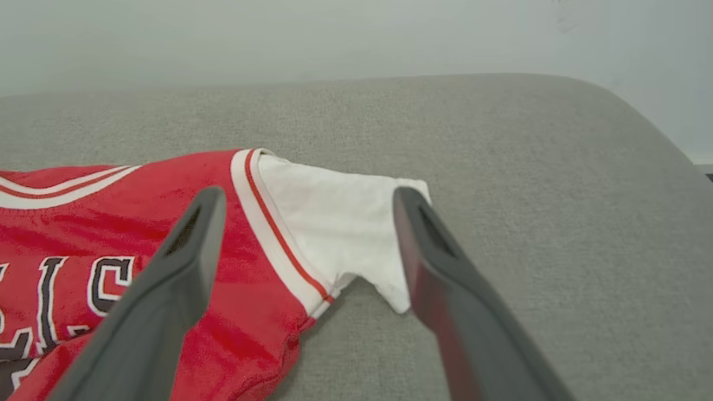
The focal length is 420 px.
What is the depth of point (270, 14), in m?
0.567
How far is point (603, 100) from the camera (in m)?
0.399
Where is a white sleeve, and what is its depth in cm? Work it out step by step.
Location: (334, 207)
Edge pixels: (324, 287), (344, 173)
Size in the image = √((344 - 324)² + (287 - 173)²) = 116 px
Physical size ≈ 6.5 cm
Depth = focal length · physical size / size in the image = 420 · 6.5 / 116 = 23.5 cm
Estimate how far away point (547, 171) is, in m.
0.308
